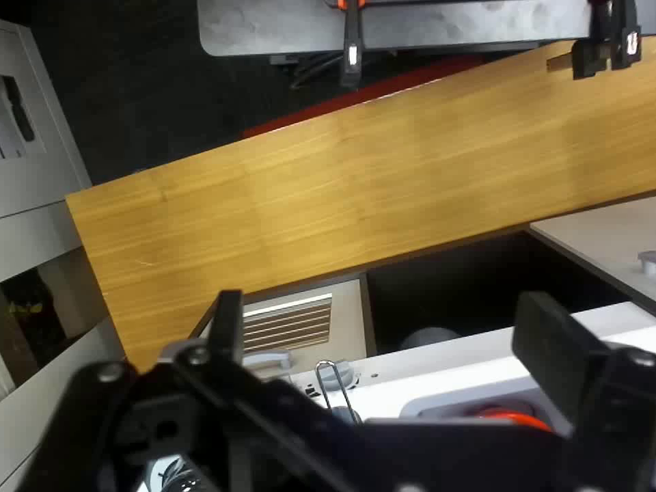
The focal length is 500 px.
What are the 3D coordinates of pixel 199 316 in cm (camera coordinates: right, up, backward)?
(-28.1, -15.4, -107.2)

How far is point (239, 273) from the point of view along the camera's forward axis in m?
1.042

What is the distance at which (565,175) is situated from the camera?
95.0 cm

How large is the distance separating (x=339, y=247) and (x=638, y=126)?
0.564m

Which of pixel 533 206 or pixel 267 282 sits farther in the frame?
pixel 267 282

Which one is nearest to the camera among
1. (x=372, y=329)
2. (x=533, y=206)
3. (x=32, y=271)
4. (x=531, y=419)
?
(x=531, y=419)

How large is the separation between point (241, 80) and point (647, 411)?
50.98 inches

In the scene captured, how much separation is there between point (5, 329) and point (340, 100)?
3.034 feet

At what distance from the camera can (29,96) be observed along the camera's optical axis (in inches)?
48.57

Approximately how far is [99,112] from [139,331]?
632mm

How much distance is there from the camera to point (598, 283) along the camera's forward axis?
0.648m

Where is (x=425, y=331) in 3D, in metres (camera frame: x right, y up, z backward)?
(0.173, -0.153, -0.914)

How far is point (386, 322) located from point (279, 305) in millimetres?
216

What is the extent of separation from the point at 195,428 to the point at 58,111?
4.756 feet

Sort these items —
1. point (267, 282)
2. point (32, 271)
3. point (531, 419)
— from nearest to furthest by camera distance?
point (531, 419)
point (267, 282)
point (32, 271)

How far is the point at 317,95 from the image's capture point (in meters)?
1.280

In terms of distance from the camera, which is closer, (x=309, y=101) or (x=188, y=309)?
(x=188, y=309)

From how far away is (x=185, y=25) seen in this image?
4.091 ft

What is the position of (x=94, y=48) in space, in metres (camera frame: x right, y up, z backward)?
(-0.613, 0.520, -1.276)

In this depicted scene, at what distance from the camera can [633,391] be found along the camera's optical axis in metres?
0.101

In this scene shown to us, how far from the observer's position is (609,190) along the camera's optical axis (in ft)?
3.122

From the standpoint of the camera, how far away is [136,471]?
10.3 cm
